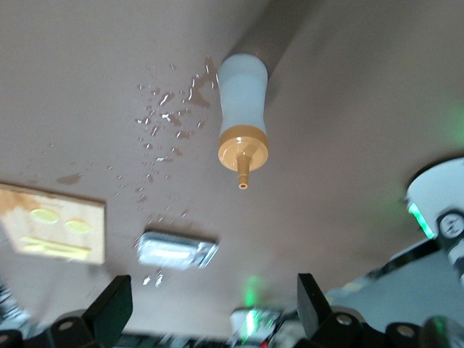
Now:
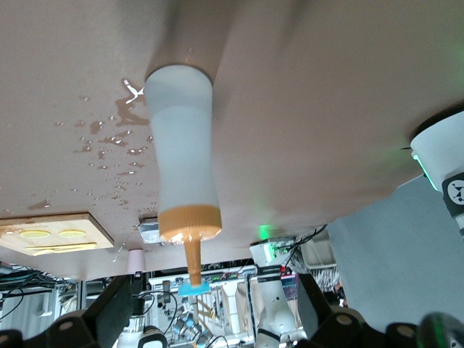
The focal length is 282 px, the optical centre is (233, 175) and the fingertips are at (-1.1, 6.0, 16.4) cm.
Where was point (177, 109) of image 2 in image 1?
[246, 75]
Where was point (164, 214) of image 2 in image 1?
[225, 132]
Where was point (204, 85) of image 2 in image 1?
[265, 74]
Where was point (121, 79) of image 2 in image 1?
[205, 57]
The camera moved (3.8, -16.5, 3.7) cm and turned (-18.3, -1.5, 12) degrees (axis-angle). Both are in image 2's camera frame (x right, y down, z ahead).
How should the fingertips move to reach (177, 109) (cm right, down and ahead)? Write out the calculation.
Same point in image 1: (246, 75)
Lens distortion: small
Corrected for the turn = (246, 75) rotated by (18.3, 1.5, -12) degrees = (221, -45)
Parallax in y = -45 - 109 = -154 px
Pixels from centre = -45 - 175 = -220 px
Depth = (focal length * move down - pixels from centre * move ahead) / parallax = (282 * (-16.5) - (-220) * 3.7) / (-154) = (-4653 - (-814)) / (-154) = -3839 / (-154) = 24.9 cm
Right of the camera = (x - centre x) * depth / focal length = (177 - 233) * 24.9 / 282 = -4.9 cm
Down from the camera = (y - centre y) * depth / focal length = (109 - 175) * 24.9 / 282 = -5.8 cm
From the fingertips = (right, down, depth) - fingertips = (-4.9, -5.8, 24.9) - (-1.1, 6.0, 16.4) = (-3.8, -11.8, 8.5) cm
Between the fingers? no
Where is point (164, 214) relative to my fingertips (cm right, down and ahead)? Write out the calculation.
Same point in image 1: (225, 132)
Lens distortion: small
Corrected for the turn = (225, 132) rotated by (18.3, 1.5, -12) degrees = (212, 35)
Parallax in y = 35 - 214 = -179 px
Pixels from centre = 35 - 175 = -140 px
Depth = (focal length * move down - pixels from centre * move ahead) / parallax = (282 * (-16.5) - (-140) * 3.7) / (-179) = (-4653 - (-518)) / (-179) = -4135 / (-179) = 23.1 cm
Right of the camera = (x - centre x) * depth / focal length = (164 - 233) * 23.1 / 282 = -5.7 cm
Down from the camera = (y - centre y) * depth / focal length = (214 - 175) * 23.1 / 282 = 3.2 cm
From the fingertips = (right, down, depth) - fingertips = (-5.7, 3.2, 23.1) - (-1.1, 6.0, 16.4) = (-4.6, -2.8, 6.7) cm
Between the fingers? no
